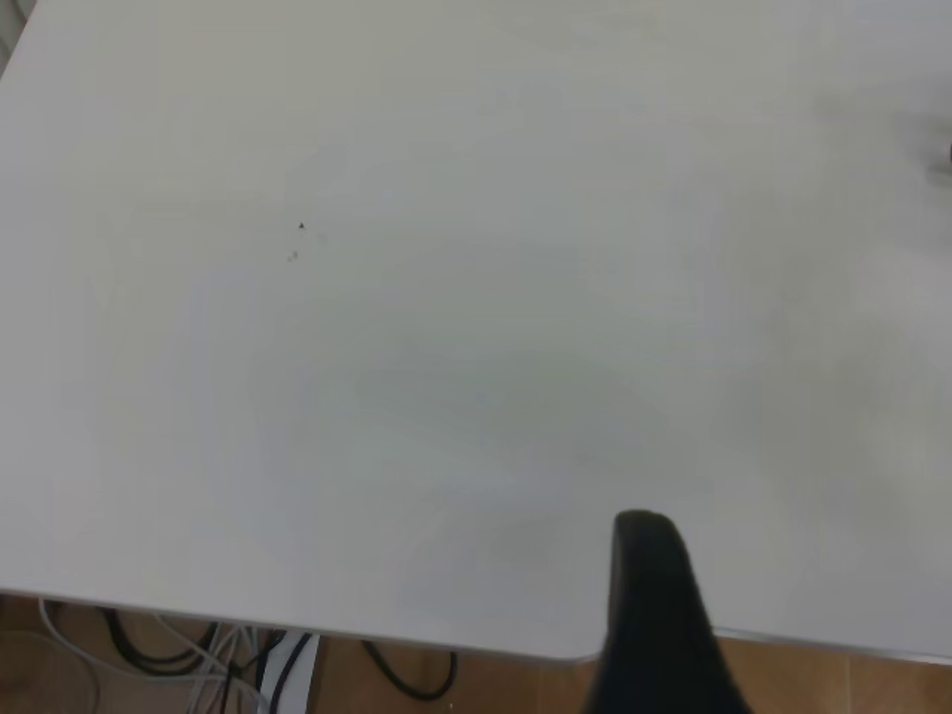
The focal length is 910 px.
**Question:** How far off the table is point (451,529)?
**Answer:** It's 0.0 centimeters up.

